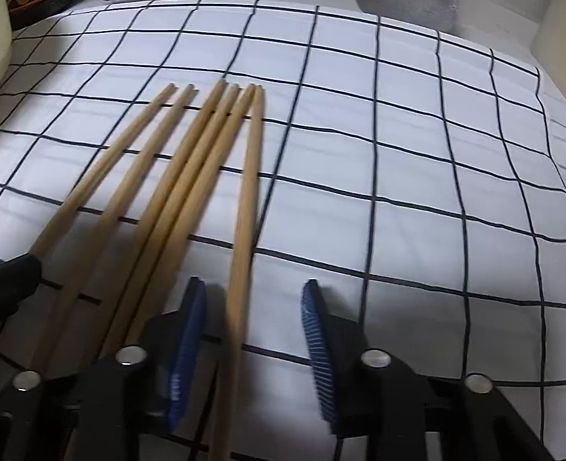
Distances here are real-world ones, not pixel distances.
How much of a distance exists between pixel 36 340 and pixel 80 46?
9.00 inches

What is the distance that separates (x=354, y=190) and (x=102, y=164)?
0.12 metres

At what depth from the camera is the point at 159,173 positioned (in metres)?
0.16

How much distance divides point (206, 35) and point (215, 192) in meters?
0.14

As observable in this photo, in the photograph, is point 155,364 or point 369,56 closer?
point 155,364

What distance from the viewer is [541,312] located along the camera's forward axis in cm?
13.0

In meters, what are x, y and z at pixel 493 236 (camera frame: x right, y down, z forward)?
(0.106, 0.004, 0.151)

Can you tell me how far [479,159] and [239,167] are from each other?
14.0 cm

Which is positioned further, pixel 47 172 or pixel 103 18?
pixel 103 18

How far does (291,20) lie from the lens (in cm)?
22.1

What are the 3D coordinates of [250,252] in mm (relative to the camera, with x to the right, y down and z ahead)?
(-13, 9, 138)

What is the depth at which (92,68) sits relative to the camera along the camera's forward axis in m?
0.20

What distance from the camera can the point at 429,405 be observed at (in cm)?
6.8

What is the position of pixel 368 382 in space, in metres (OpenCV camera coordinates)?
(0.020, 0.035, 0.074)

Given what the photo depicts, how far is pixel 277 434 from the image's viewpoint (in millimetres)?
104

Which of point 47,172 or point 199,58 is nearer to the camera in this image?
point 47,172

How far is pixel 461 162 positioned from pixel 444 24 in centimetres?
16.2

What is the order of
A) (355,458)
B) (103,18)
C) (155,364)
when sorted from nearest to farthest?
(155,364)
(355,458)
(103,18)

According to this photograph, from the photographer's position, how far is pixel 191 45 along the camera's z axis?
0.21 meters

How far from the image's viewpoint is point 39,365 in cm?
10.2

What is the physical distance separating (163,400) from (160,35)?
24.3cm

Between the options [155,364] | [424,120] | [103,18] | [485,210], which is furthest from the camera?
[103,18]

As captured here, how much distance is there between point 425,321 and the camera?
0.13 meters
